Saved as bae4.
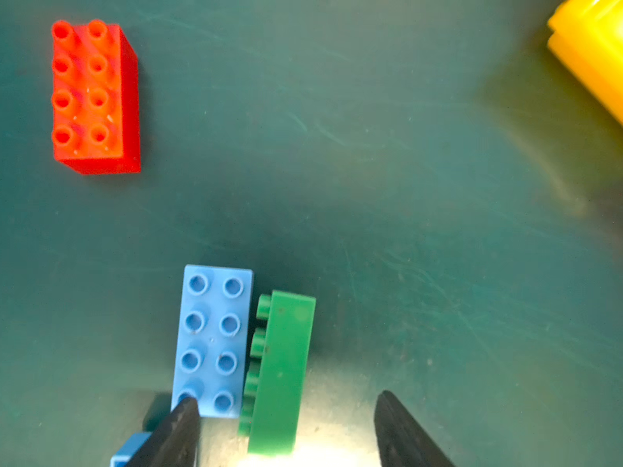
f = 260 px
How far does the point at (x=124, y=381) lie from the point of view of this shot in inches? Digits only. 4.8
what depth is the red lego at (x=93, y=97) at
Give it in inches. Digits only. 4.7
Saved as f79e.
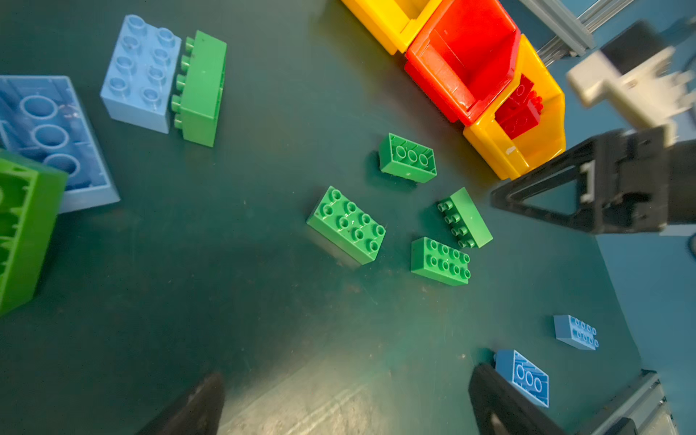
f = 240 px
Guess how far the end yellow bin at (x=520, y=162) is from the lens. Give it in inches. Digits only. 13.3
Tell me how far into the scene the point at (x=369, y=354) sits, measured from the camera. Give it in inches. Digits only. 8.1
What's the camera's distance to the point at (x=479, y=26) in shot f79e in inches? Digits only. 14.4
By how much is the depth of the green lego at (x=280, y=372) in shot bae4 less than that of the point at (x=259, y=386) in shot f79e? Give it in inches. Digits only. 2.2
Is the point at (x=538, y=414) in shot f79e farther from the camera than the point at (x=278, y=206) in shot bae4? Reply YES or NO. NO.
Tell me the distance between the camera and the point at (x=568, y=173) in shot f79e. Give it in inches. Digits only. 7.6
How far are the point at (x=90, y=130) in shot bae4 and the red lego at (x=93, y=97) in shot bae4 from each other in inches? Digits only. 0.6
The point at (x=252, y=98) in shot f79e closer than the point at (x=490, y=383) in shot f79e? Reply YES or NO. NO.
